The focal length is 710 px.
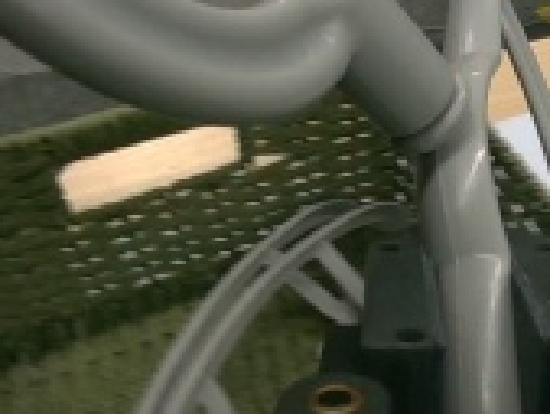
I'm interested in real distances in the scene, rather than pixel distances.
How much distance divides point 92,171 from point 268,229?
5.12 inches

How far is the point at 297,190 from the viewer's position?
38.1 cm

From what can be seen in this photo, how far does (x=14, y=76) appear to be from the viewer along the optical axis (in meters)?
1.700

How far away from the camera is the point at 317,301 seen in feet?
1.178

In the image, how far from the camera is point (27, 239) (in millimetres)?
337

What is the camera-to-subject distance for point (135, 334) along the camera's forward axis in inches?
14.59

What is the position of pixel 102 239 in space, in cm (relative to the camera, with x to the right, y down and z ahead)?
(-7.9, 1.6, 35.4)

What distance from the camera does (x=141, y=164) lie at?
464mm

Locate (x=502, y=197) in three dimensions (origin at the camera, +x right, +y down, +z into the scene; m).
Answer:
(0.096, -0.004, 0.287)

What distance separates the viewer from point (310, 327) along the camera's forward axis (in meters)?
0.366

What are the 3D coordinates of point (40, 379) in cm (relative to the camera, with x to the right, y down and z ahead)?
(-10.9, 8.3, 35.7)

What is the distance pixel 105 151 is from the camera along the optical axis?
319 mm

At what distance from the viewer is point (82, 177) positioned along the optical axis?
0.454m
